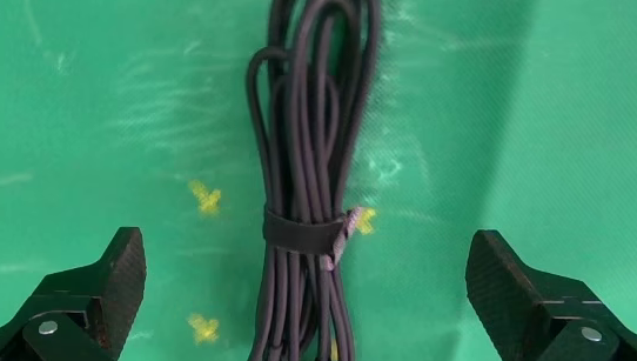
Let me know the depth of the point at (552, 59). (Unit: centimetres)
19.5
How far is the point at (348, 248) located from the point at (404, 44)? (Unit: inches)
3.3
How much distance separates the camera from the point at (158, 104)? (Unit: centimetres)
20.1
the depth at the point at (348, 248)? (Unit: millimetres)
212
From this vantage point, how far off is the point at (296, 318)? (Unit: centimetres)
20.3
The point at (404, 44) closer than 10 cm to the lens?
No
